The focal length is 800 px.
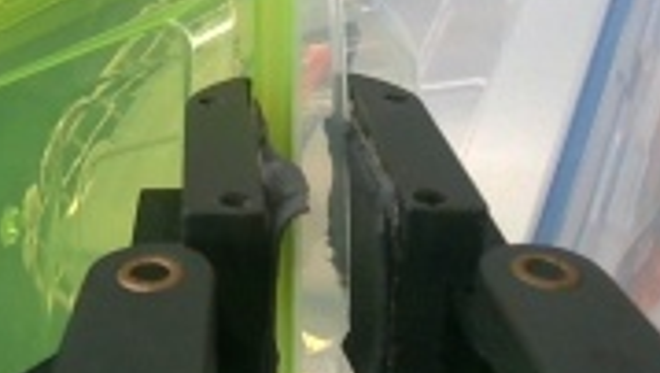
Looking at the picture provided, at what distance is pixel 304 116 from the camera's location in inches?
4.00

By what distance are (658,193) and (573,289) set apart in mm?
116

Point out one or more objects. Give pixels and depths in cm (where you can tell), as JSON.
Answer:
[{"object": "green-lidded box", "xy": [79, 156]}, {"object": "blue-rimmed lid", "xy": [558, 46], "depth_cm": 17.9}]

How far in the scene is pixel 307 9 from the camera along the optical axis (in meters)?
0.113

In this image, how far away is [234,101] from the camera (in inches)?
4.05

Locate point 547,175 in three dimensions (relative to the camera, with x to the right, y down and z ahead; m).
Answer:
(0.041, -0.003, 0.162)

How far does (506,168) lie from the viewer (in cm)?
17.1

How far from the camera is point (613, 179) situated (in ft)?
0.531

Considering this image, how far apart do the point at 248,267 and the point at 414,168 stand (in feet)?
0.067

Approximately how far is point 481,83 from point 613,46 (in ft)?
0.103

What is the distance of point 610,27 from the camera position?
17.3cm

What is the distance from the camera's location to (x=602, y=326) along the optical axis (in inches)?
2.66

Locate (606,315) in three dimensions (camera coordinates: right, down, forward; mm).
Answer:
(22, 10, 69)

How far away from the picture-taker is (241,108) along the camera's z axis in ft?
0.326

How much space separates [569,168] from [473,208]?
0.283 feet
